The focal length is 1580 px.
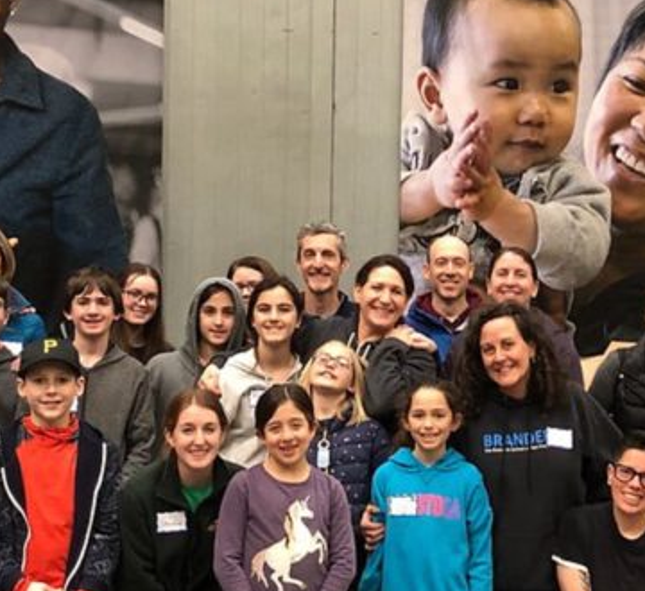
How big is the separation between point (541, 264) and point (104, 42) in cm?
302

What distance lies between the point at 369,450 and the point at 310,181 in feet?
16.8

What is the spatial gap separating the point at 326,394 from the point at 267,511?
598 millimetres

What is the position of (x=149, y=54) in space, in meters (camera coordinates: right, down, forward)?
(-1.07, -1.49, 9.95)

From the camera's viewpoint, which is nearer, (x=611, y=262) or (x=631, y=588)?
(x=631, y=588)

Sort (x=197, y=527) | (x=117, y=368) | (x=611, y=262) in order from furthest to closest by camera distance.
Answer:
(x=611, y=262)
(x=117, y=368)
(x=197, y=527)

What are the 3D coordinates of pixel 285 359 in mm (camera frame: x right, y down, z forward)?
(-125, 218, 5420)

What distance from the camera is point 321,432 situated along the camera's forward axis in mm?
5139

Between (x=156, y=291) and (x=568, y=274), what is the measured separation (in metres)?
3.98

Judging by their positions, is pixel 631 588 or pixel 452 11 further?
pixel 452 11

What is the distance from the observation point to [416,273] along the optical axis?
10.00m

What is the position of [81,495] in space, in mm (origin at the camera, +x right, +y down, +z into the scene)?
(-692, 575, 4554)

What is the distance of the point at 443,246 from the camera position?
18.7 feet

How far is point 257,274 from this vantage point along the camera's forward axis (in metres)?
6.44

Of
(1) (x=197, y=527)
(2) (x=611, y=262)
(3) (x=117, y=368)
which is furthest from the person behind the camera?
(2) (x=611, y=262)

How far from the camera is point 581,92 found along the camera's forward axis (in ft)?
32.4

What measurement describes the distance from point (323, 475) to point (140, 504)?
549mm

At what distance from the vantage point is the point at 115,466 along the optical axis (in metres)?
4.68

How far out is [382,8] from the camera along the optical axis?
1007 centimetres

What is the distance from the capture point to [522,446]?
5.01m

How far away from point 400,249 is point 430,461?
5.23 meters

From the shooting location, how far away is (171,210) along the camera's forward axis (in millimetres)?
9978
